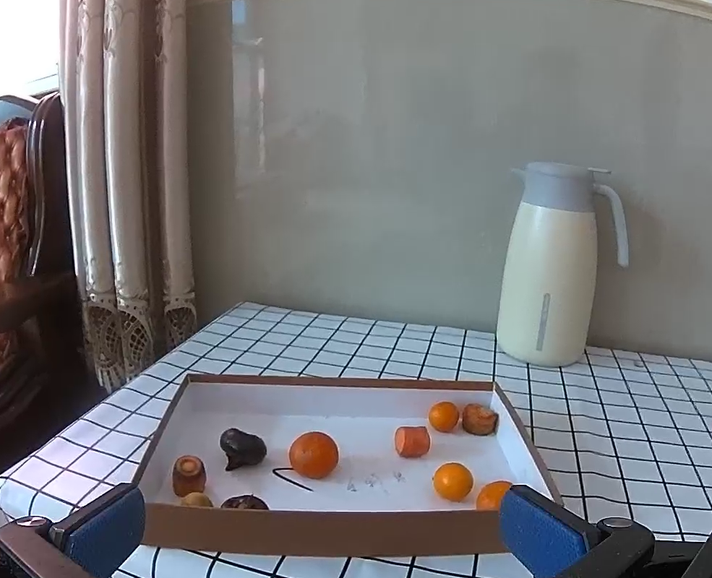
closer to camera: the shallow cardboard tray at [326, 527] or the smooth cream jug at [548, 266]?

The closer one is the shallow cardboard tray.

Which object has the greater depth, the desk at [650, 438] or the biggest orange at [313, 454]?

The desk is more distant.

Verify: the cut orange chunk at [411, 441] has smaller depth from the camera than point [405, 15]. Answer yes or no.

yes

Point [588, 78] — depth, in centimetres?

Looks like 71.2 cm.

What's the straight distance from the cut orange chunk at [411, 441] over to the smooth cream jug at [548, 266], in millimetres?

323 mm or so.

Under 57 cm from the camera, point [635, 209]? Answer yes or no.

no

